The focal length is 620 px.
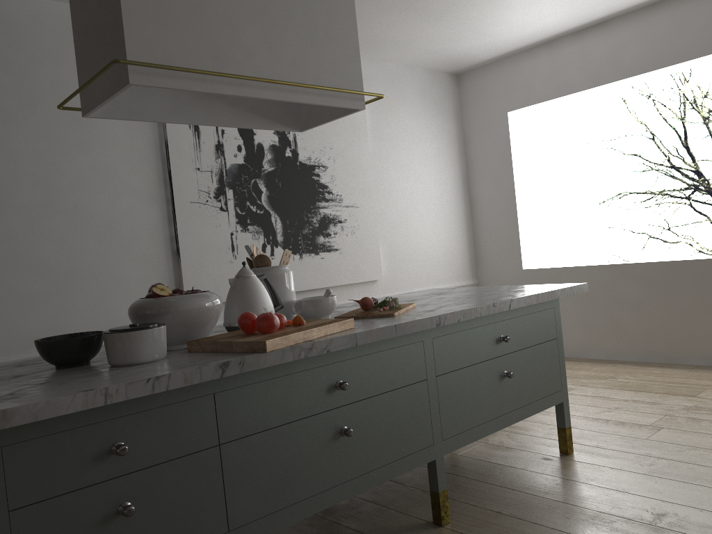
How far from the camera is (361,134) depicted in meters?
4.42

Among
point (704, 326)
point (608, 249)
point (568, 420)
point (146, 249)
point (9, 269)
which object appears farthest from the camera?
point (608, 249)

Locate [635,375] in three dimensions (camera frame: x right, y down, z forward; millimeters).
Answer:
(1772, 686, 3915)

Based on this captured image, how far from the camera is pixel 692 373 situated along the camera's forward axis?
12.5 ft

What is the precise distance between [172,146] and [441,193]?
233 centimetres

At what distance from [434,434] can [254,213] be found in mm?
2125

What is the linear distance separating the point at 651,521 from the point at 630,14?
3.44 metres

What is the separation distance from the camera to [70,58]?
3153 millimetres

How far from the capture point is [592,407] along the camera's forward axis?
329 cm

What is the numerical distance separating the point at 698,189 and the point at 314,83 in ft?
10.9

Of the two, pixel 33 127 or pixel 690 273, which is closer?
pixel 33 127

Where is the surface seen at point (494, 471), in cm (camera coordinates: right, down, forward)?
(57, 84, 253)

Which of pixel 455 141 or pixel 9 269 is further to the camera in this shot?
pixel 455 141

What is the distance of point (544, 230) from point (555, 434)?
265 cm

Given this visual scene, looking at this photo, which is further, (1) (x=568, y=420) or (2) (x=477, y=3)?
(2) (x=477, y=3)

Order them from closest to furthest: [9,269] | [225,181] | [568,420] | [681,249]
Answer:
[568,420] < [9,269] < [225,181] < [681,249]

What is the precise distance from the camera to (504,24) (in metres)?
4.13

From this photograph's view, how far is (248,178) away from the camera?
12.4ft

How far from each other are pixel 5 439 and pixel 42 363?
0.59 m

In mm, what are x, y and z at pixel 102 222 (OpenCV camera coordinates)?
(-1322, -230, 3215)

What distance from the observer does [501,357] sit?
2.34 meters

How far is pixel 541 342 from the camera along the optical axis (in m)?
2.53

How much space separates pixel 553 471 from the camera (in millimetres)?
2468
